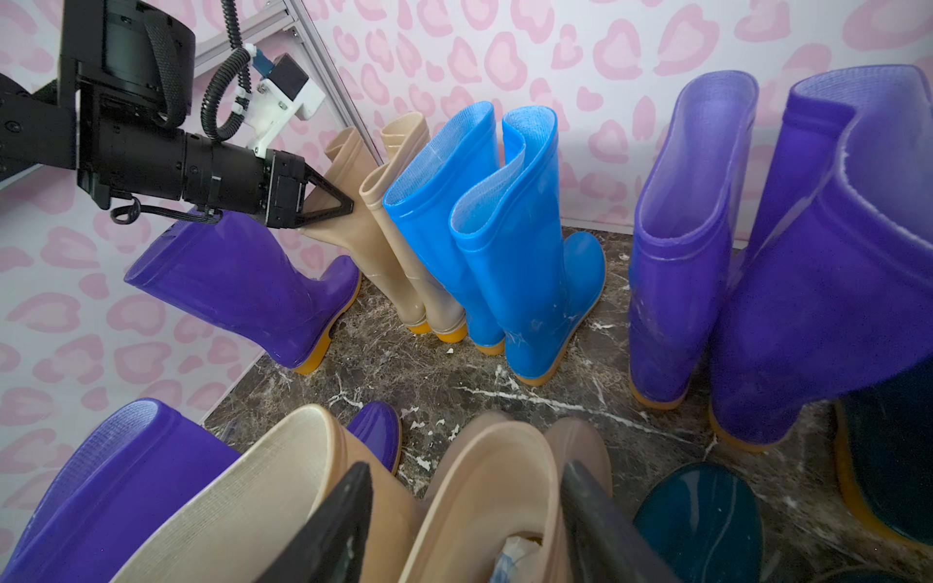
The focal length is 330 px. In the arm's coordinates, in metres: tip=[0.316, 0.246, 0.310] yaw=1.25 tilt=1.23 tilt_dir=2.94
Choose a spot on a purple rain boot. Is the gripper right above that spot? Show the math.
Purple rain boot: pixel (824, 324)
Going straight down, the gripper lands at: (570, 576)
Offset right in the image ≈ 0.178 m
Offset up in the image ≈ 0.086 m
Image right, in the arm's axes = (cos(yaw), sin(yaw)) = (cos(1.25), sin(1.25)) = (0.315, 0.949)
Image up, in the arm's axes = (-sin(yaw), cos(yaw)) = (-0.949, 0.315)
Move = offset right · image right + offset up · image up = 0.178 · (0.315, 0.949) + 0.086 · (-0.949, 0.315) = (-0.026, 0.196) m
Goal = tip + move = (0.316, 0.246) + (-0.026, 0.196) = (0.290, 0.442) m
Length of the move = √((-0.026)² + 0.196²) = 0.198 m
Lined up (within 0.02 m)? 0.198 ≥ 0.02, so no
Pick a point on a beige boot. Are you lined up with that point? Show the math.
Beige boot: pixel (406, 134)
Going straight down, the gripper lands at: (570, 576)
Offset right in the image ≈ -0.083 m
Offset up in the image ≈ 0.356 m
Image right, in the arm's axes = (cos(yaw), sin(yaw)) = (cos(1.25), sin(1.25)) = (0.315, 0.949)
Image up, in the arm's axes = (-sin(yaw), cos(yaw)) = (-0.949, 0.315)
Move = offset right · image right + offset up · image up = -0.083 · (0.315, 0.949) + 0.356 · (-0.949, 0.315) = (-0.364, 0.033) m
Goal = tip + move = (0.316, 0.246) + (-0.364, 0.033) = (-0.048, 0.279) m
Length of the move = √((-0.364)² + 0.033²) = 0.365 m
Lined up (within 0.02 m)? 0.365 ≥ 0.02, so no
